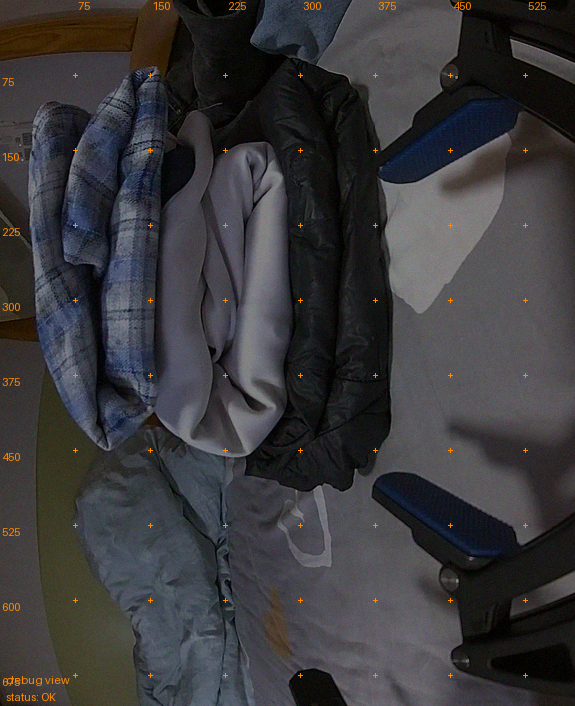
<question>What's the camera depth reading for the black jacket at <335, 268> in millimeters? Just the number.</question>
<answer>184</answer>
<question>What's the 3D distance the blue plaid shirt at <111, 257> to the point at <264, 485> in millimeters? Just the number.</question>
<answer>363</answer>
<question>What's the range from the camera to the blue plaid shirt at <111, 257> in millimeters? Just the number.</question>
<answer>152</answer>
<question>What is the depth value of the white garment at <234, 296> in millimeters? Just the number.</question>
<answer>195</answer>
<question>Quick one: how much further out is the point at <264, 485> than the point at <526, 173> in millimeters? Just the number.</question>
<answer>331</answer>
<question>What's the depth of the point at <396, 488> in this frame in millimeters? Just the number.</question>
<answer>100</answer>
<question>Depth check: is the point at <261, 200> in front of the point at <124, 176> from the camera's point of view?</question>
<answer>No.</answer>
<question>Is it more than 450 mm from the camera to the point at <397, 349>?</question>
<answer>No.</answer>
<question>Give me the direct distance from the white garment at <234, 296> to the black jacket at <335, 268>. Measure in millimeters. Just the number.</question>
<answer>60</answer>
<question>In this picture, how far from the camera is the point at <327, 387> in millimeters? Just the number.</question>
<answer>193</answer>
